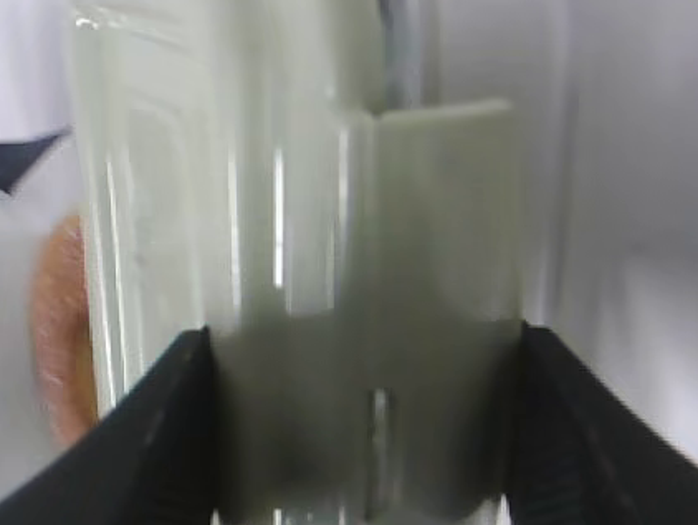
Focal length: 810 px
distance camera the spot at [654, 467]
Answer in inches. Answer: 3.2 inches.
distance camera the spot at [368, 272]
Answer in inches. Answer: 3.6 inches.
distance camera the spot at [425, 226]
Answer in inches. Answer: 3.5 inches.
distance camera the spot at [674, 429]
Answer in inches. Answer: 5.2 inches.
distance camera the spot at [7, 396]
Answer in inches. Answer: 12.1 inches.
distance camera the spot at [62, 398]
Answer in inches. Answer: 11.0 inches.
